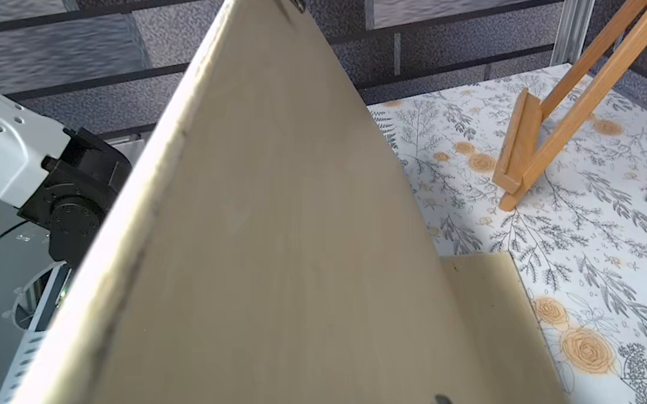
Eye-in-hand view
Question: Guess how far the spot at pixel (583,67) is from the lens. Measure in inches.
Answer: approx. 17.7 in

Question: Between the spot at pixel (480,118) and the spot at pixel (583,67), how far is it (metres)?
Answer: approx. 0.171 m

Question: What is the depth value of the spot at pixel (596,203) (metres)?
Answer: approx. 0.446 m

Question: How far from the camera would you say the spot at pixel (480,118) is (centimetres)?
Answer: approx. 60.7 cm

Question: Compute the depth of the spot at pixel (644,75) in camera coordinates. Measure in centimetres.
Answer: approx. 60.3 cm

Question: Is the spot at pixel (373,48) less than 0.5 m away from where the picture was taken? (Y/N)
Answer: N

